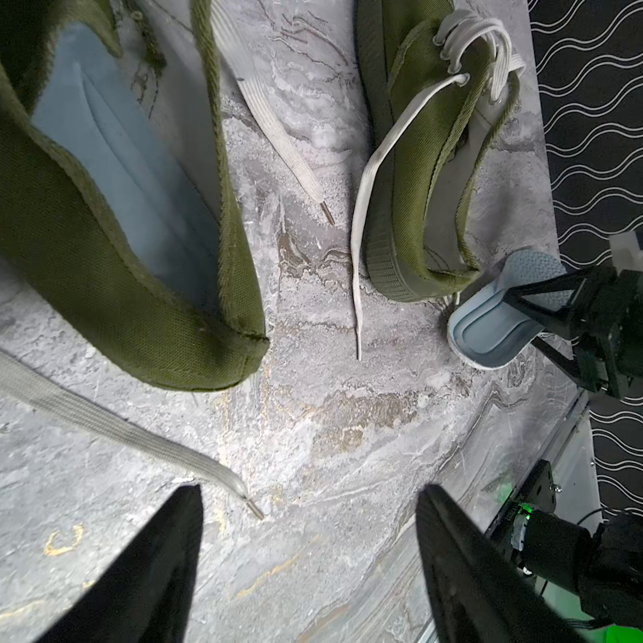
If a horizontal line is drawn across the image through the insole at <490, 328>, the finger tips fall below it.
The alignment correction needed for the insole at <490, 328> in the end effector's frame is 0.172 meters right and 0.087 meters down.
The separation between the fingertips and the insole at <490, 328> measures 0.305 meters.
